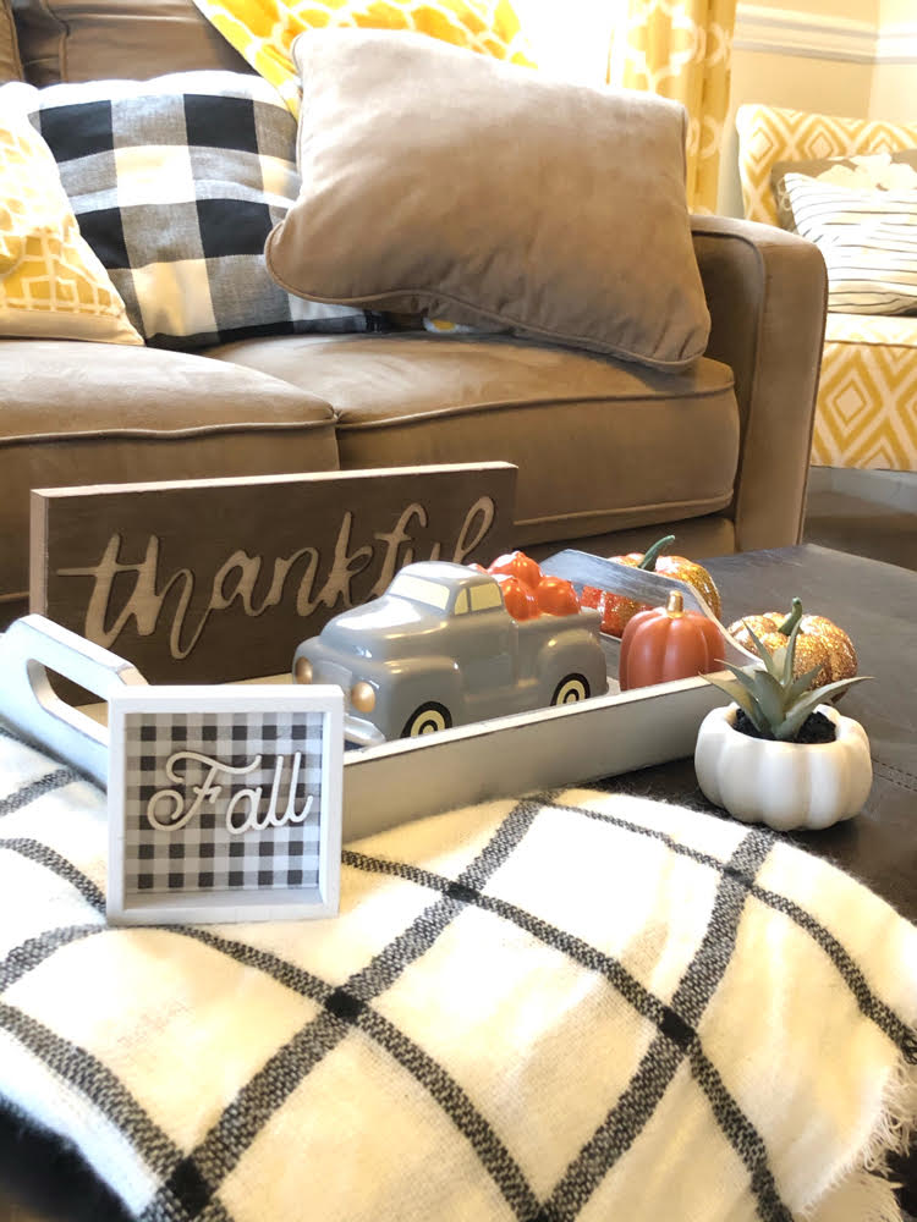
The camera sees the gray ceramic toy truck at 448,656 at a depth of 4.4 feet.
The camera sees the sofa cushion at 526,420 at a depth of 6.7 feet.
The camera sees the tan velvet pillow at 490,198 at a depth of 7.0 feet.
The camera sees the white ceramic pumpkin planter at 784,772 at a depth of 4.2 feet.
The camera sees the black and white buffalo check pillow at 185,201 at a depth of 7.2 feet.
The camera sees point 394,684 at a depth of 4.3 feet.
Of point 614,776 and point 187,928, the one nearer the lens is point 187,928.
